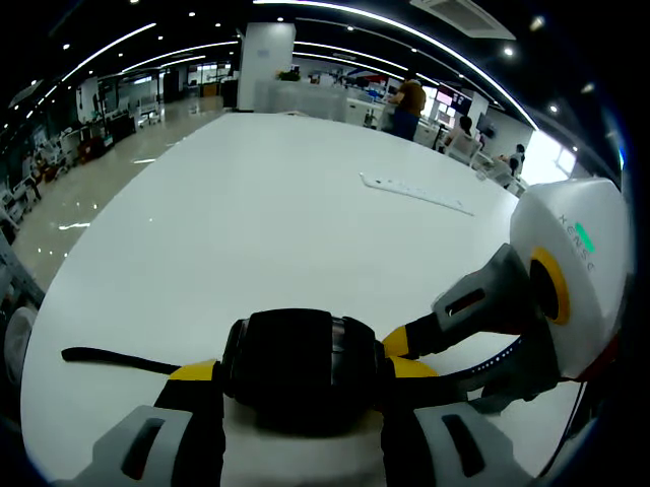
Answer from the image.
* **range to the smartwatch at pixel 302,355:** 0.075m
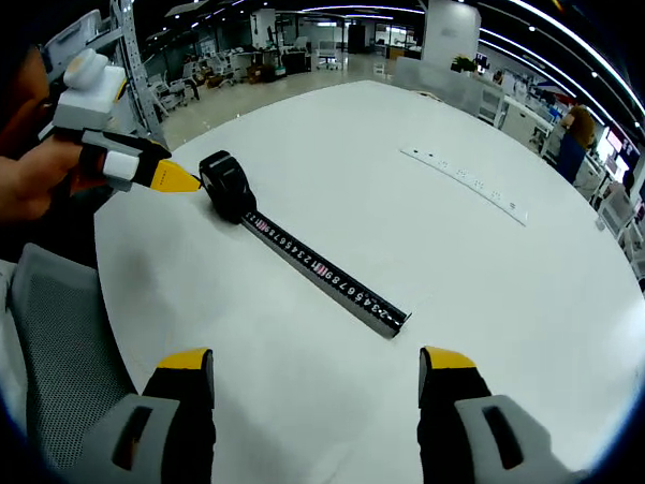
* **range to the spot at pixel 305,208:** 0.311m
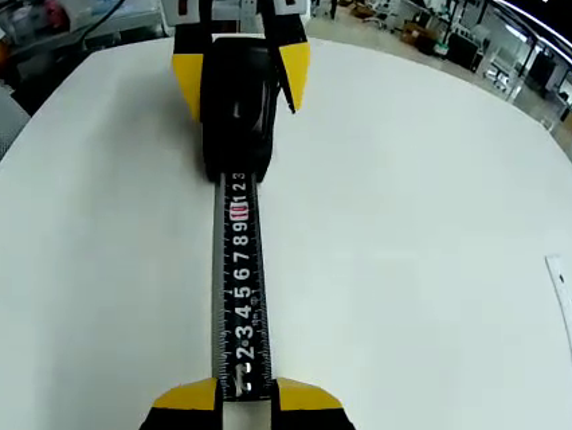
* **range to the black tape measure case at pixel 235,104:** 0.152m
